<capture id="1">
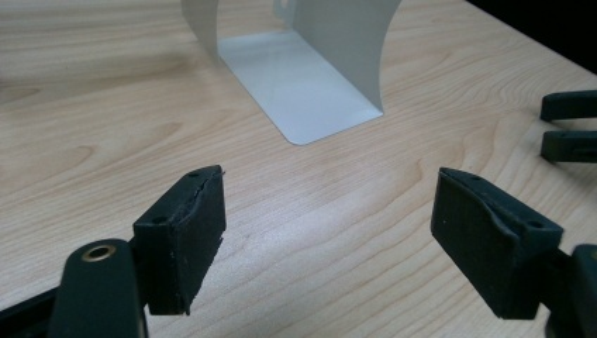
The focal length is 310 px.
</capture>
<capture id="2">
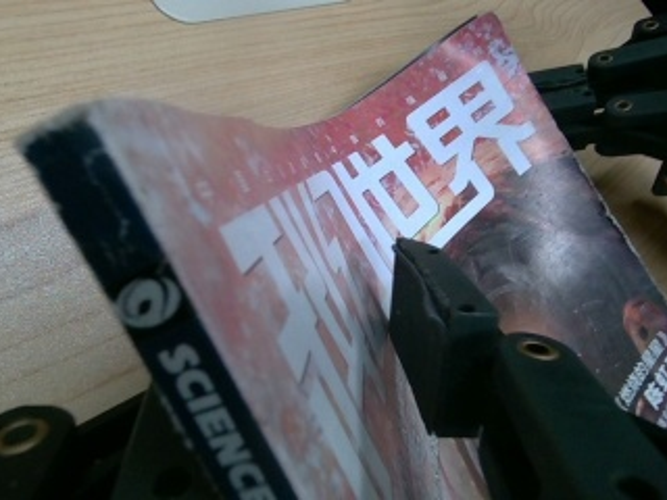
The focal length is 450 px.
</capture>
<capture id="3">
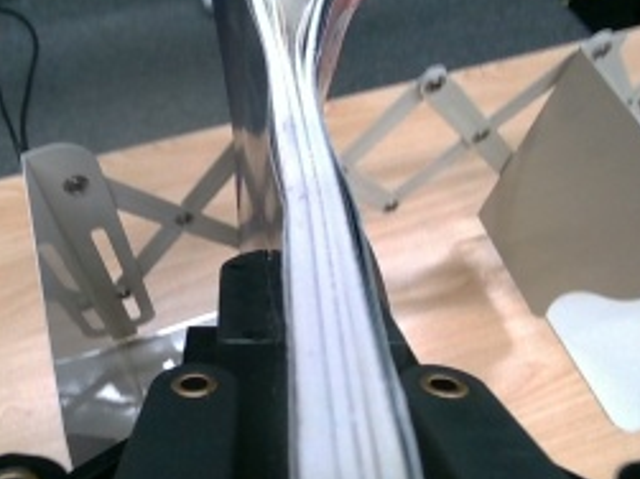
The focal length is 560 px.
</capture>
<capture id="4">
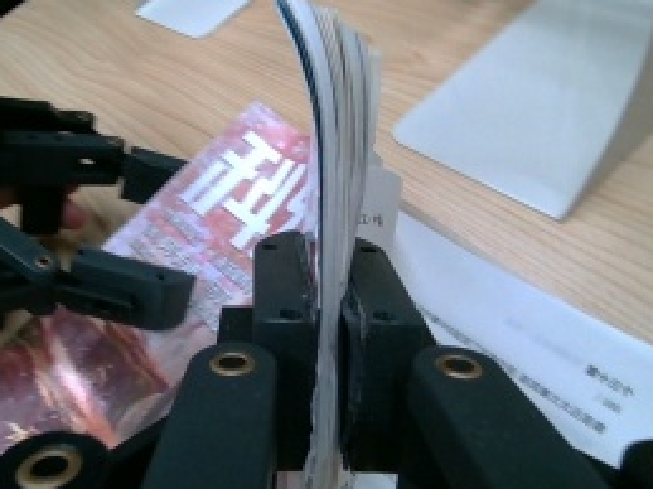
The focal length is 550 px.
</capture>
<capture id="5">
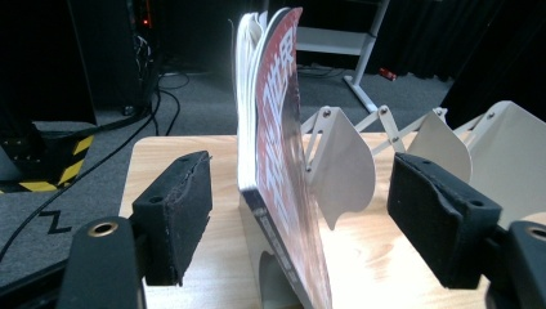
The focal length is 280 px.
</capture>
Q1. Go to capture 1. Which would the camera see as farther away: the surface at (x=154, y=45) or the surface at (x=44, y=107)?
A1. The surface at (x=154, y=45)

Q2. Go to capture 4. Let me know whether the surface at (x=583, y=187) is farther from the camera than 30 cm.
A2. No

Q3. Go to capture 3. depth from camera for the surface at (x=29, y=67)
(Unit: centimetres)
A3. About 130.1 cm

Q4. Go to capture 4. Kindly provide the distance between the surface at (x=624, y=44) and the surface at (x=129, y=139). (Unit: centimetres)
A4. About 24.0 cm

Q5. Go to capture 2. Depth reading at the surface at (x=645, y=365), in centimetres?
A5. About 16.3 cm

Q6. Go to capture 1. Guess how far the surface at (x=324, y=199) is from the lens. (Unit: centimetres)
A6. About 18.0 cm

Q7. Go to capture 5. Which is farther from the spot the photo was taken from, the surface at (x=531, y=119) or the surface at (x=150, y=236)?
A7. The surface at (x=531, y=119)

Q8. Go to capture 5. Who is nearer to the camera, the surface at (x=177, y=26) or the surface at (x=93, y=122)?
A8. The surface at (x=93, y=122)

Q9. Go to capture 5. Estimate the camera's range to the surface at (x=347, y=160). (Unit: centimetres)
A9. About 30.1 cm

